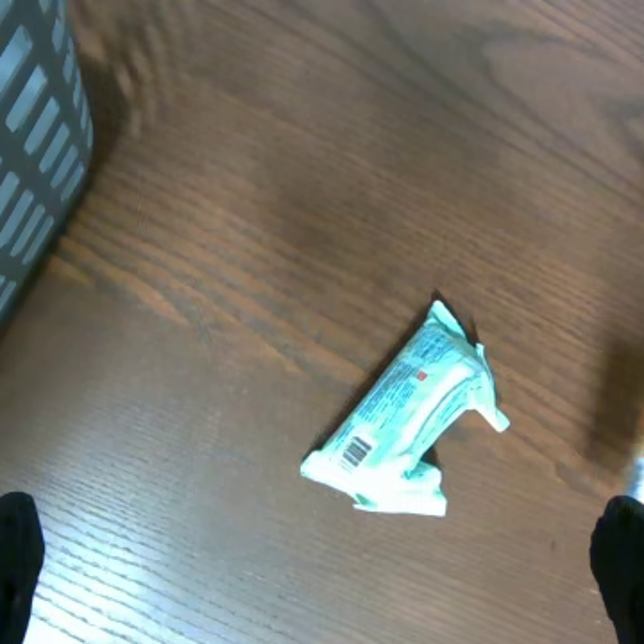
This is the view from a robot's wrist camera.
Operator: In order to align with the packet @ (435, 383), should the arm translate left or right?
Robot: Right
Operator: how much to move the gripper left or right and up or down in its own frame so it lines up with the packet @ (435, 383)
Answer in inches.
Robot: Right by 2.6 inches; down by 3.8 inches
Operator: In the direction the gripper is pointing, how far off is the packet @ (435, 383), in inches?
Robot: 7.8 inches
